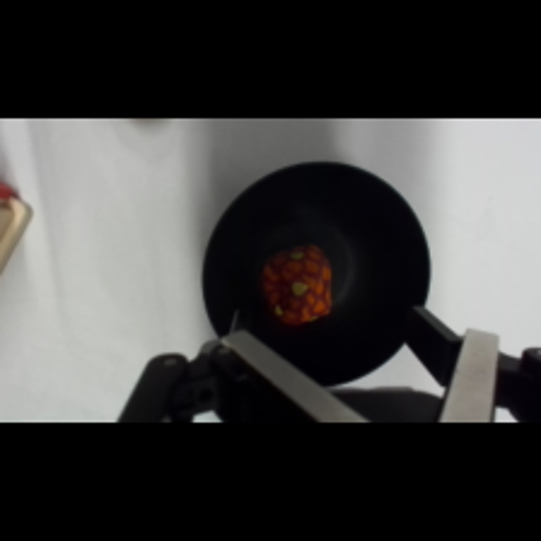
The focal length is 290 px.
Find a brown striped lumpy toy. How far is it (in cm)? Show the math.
Location: (298, 283)
Opposite edges: (297, 247), (297, 324)
Size in pixels = 324 - 247 = 77 px
Actual size ≈ 6.7 cm
Depth = focal length * actual size / size in pixels = 290 * 6.7 / 77 = 25.2 cm
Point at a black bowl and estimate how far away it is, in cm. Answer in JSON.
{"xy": [375, 249], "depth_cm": 26.0}
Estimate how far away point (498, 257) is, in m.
0.295
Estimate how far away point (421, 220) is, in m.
0.282
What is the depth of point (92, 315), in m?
0.269
